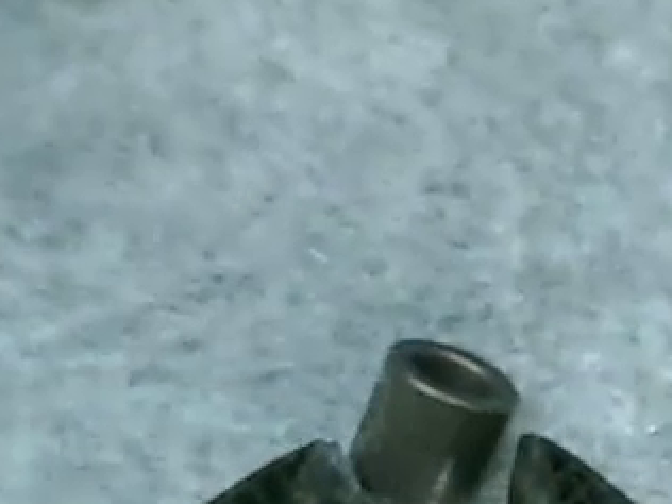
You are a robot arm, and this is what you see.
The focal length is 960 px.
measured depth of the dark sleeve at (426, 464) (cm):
11.3
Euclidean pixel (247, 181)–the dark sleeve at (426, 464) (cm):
4.6
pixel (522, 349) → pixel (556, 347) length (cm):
0.5
